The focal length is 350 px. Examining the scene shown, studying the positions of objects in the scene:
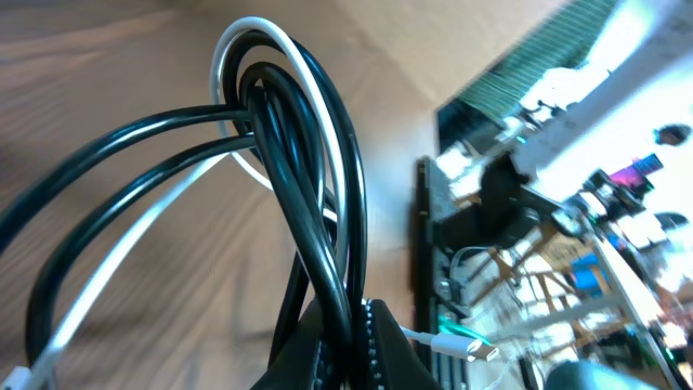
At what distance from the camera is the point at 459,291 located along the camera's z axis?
42.8 cm

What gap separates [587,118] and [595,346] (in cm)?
316.7

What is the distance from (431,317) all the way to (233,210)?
0.773 feet

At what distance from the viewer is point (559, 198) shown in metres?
0.379

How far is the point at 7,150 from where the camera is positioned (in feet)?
0.665

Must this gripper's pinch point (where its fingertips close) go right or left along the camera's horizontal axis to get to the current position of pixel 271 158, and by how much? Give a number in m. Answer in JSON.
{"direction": "left", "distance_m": 0.017}

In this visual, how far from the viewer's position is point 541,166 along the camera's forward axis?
35.3cm

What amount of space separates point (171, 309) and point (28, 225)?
0.292ft

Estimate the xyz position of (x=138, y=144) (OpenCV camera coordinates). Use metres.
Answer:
(-0.159, -0.038, 0.264)

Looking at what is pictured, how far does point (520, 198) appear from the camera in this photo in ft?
1.226

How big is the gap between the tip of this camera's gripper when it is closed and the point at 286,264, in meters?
0.216

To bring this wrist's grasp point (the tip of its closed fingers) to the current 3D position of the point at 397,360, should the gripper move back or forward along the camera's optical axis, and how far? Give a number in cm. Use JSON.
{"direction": "back", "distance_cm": 3.2}

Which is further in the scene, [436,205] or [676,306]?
[676,306]

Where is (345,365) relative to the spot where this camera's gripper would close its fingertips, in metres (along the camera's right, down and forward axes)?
(0.000, 0.005, -0.016)

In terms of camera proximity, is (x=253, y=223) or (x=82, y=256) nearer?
(x=82, y=256)

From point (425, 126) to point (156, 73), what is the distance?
1.962 feet

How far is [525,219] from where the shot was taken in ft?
1.258

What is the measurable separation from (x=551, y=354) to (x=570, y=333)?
0.776 feet

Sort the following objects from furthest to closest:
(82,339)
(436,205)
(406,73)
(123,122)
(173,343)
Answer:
1. (406,73)
2. (436,205)
3. (123,122)
4. (173,343)
5. (82,339)

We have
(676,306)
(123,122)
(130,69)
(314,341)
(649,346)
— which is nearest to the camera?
(314,341)

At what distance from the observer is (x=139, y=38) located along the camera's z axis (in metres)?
0.323

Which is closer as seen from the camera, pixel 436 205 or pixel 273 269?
pixel 273 269

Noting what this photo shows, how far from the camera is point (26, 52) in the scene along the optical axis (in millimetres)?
241

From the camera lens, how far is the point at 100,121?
252mm

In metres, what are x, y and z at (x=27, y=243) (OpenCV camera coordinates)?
(-0.172, 0.025, 0.186)

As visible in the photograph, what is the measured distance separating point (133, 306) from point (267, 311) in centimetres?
9.2

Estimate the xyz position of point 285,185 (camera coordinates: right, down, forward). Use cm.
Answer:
(-1.5, -0.2, 8.1)
